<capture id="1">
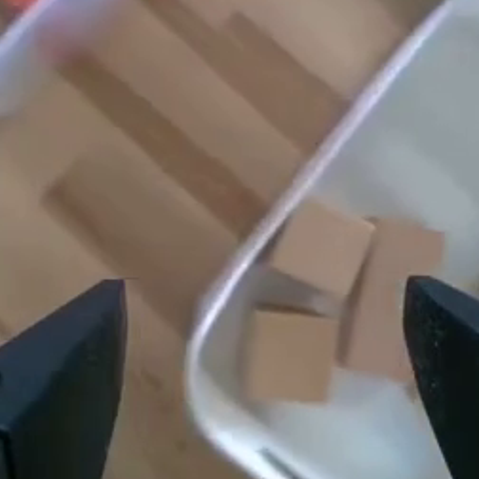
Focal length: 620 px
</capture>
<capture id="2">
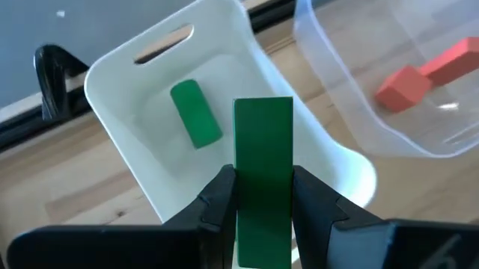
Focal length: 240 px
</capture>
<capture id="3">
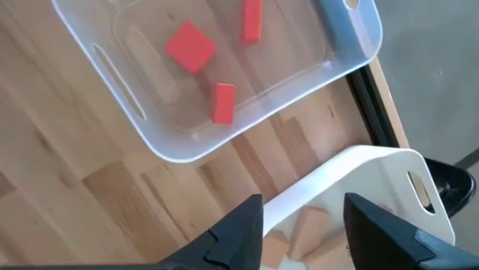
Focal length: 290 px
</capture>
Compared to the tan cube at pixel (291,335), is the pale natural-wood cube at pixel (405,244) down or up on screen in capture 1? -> Up.
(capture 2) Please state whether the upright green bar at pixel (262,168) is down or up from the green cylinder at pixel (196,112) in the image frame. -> Down.
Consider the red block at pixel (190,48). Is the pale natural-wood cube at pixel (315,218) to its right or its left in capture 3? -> Right.
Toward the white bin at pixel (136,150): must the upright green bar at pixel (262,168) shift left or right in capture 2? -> Left.
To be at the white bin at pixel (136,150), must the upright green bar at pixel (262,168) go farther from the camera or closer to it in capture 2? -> Farther.
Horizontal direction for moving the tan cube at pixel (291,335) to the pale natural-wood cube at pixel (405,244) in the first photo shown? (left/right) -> Right.
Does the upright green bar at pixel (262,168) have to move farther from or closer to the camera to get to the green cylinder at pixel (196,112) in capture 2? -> Farther.
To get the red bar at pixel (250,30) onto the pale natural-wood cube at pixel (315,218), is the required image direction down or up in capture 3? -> Down.
